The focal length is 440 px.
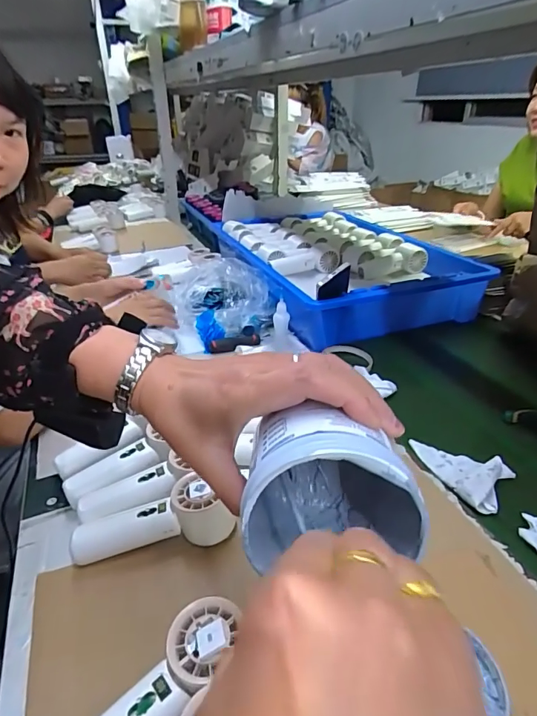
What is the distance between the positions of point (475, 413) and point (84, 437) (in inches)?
21.09

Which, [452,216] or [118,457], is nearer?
[118,457]

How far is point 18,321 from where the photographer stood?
31.7 centimetres

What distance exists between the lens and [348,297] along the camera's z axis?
74.3 centimetres

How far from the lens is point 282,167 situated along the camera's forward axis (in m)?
1.806

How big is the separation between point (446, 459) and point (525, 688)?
25.4 cm

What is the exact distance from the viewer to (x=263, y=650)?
11.6 cm

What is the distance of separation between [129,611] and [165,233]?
4.559ft

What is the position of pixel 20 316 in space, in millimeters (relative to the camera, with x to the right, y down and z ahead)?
(-176, -29, 316)

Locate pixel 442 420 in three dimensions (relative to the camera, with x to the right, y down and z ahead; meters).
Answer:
(0.256, 0.092, 0.655)

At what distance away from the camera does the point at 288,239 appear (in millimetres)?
1078

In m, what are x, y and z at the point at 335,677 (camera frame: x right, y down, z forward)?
(0.017, 0.079, 0.110)

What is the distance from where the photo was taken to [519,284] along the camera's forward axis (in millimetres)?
776

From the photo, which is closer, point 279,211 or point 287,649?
point 287,649

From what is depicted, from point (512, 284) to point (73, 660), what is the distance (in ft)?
2.694

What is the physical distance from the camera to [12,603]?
400 millimetres

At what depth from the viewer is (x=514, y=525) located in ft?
1.496

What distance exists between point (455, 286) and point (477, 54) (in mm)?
445

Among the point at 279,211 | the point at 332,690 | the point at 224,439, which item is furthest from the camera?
the point at 279,211

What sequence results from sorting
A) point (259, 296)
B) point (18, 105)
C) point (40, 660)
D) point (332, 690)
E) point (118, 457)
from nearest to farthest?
1. point (332, 690)
2. point (40, 660)
3. point (118, 457)
4. point (18, 105)
5. point (259, 296)

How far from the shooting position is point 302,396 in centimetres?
25.6

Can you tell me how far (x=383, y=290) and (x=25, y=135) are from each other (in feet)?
1.931

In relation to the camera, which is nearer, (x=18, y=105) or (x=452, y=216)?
(x=18, y=105)
